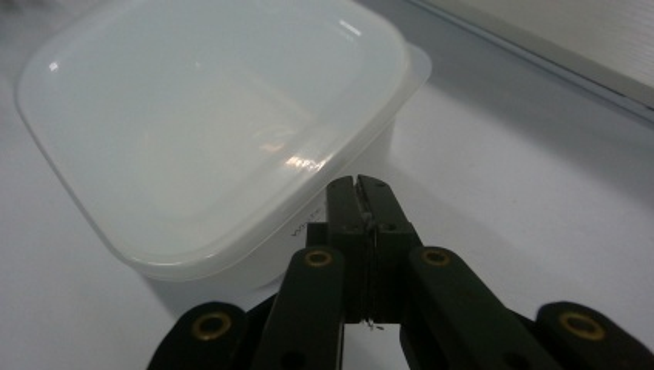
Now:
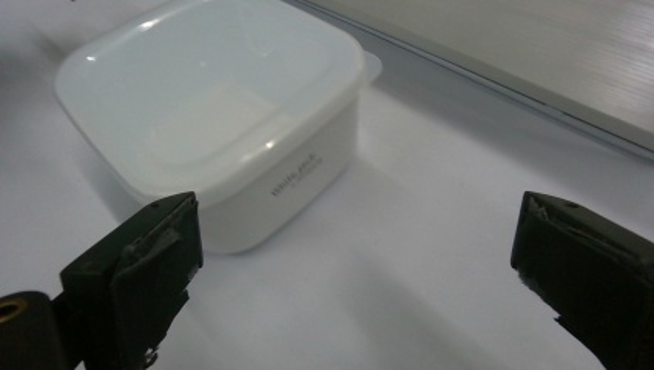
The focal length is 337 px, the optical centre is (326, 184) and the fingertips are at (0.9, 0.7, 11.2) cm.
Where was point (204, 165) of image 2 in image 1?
[214, 217]
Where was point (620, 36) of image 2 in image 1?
out of view
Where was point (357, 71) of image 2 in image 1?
[401, 75]
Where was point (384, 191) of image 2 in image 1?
[421, 209]
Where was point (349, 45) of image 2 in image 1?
[390, 38]
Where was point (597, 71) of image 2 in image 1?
out of view
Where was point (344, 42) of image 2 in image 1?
[384, 34]
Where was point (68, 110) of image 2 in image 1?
[35, 136]
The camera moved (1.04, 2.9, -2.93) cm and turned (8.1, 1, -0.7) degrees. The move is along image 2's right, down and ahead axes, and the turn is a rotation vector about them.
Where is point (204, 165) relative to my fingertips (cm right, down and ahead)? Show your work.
In image 1: (214, 217)
Lens distortion: small
Corrected for the turn = (214, 217) rotated by (-8.1, -1, 0.7) degrees = (204, 265)
Shift in y = 265 - 165 = 100 px
Pixels from centre = 265 - 184 = 81 px
Depth = (focal length · move down - pixels from centre · move ahead) / shift = (337 · 2.9 - 81 · (-2.93)) / 100 = (977.3 - (-237.33)) / 100 = 1214.63 / 100 = 12.1 cm
Right of the camera = (x - centre x) · depth / focal length = (204 - 326) · 12.1 / 337 = -4.4 cm
Down from the camera = (y - centre y) · depth / focal length = (165 - 184) · 12.1 / 337 = -0.7 cm
Offset = (right, down, depth) - fingertips = (-4.4, -0.7, 12.1) - (0.9, 0.7, 11.2) = (-5.3, -1.4, 0.9) cm
If I closed now, would that point be between the fingertips? no
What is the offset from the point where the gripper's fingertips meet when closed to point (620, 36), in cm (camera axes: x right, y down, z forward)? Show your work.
In image 1: out of view, so can't triangulate
Depth by eye ≈ 21.5 cm
Right of the camera ≈ 19.0 cm
Down from the camera ≈ -9.6 cm
Offset = (right, down, depth) - fingertips = (19.0, -9.6, 21.5) - (0.9, 0.7, 11.2) = (18.1, -10.3, 10.3) cm
If I closed now, would that point be between the fingertips? no
